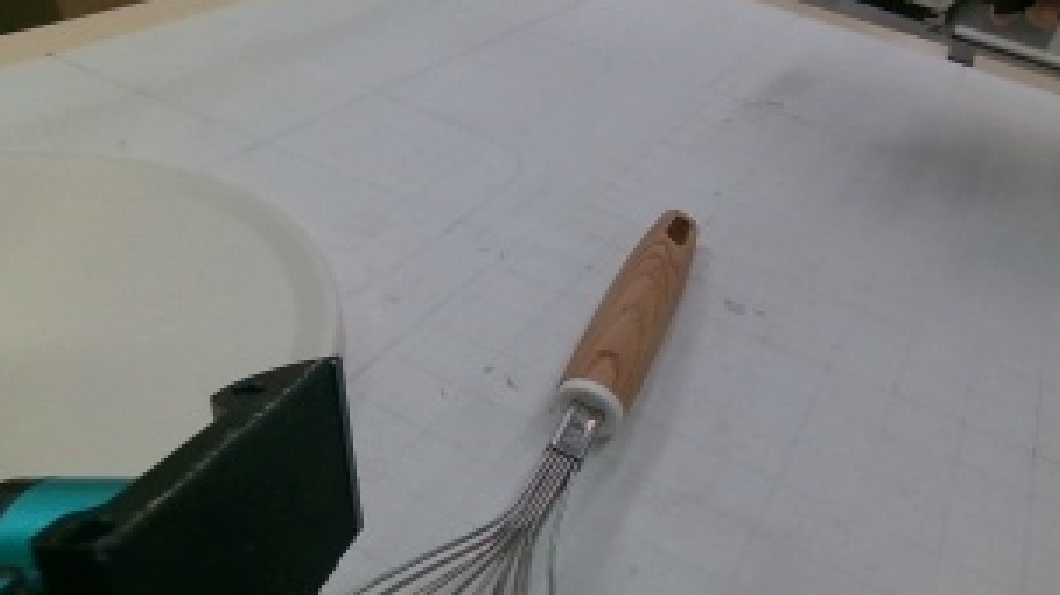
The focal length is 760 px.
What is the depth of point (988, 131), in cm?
47.0
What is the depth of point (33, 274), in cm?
22.4
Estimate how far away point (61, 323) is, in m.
0.212
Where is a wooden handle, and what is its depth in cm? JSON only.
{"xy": [610, 362], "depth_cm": 21.8}
